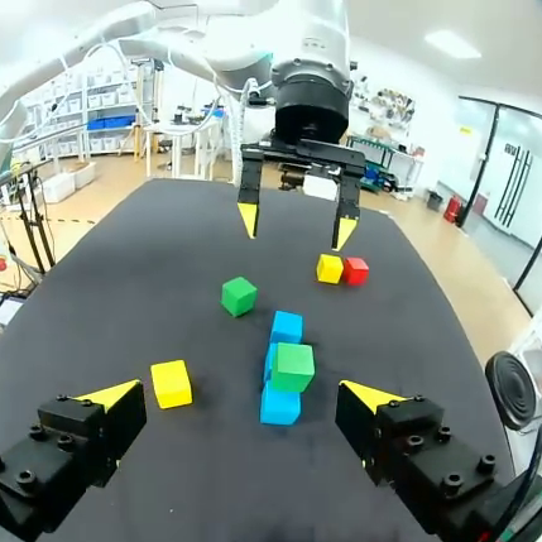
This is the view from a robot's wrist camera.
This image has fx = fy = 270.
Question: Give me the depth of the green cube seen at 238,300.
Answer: 30.0 centimeters, roughly.

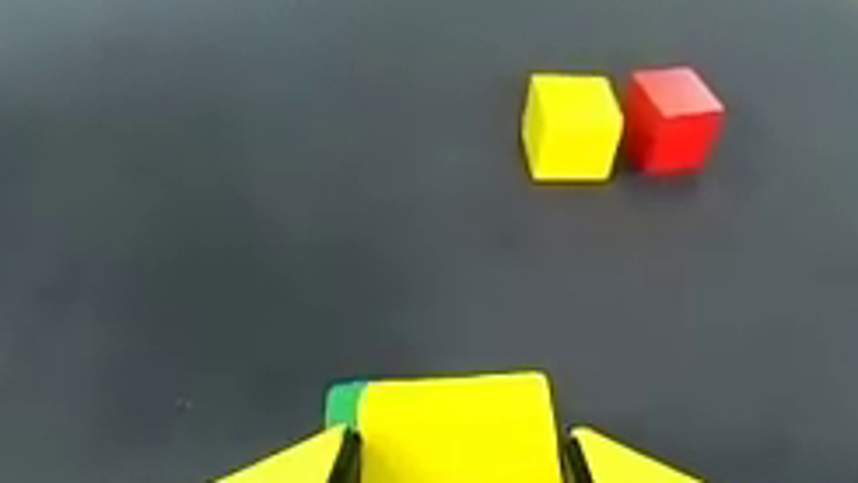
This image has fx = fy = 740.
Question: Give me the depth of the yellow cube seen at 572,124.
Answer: 27.5 centimeters, roughly.

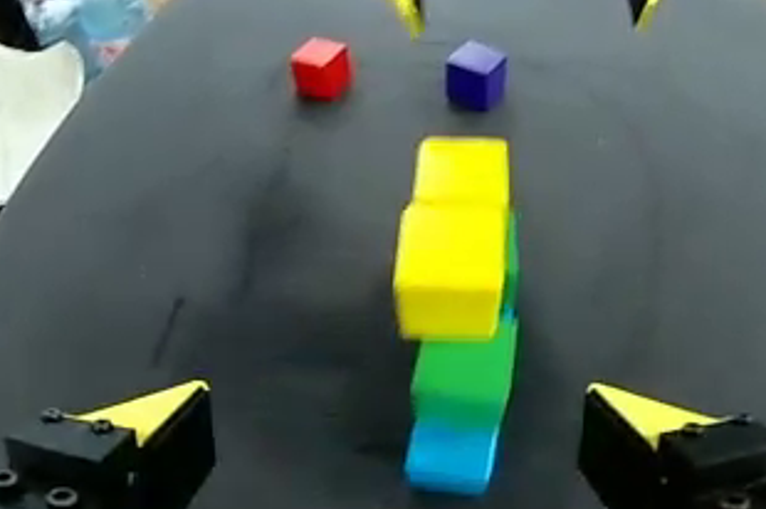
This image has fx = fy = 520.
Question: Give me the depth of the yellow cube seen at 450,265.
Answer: 14.9 centimeters, roughly.

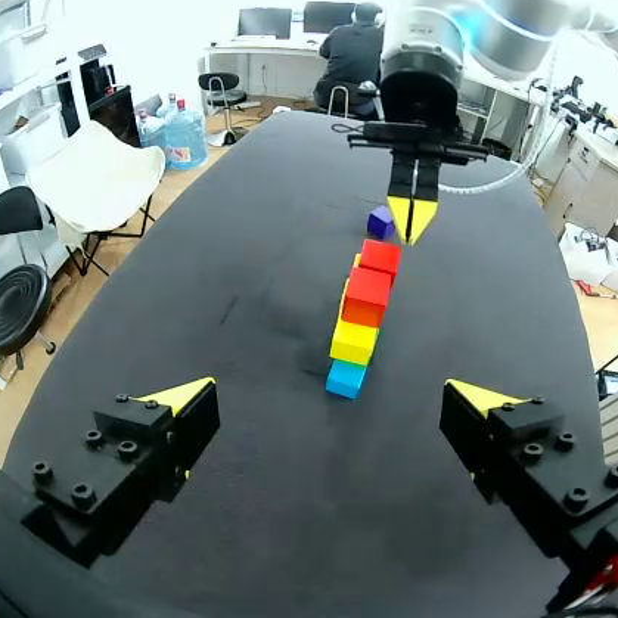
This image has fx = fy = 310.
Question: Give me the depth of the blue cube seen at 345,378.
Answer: 26.4 centimeters, roughly.

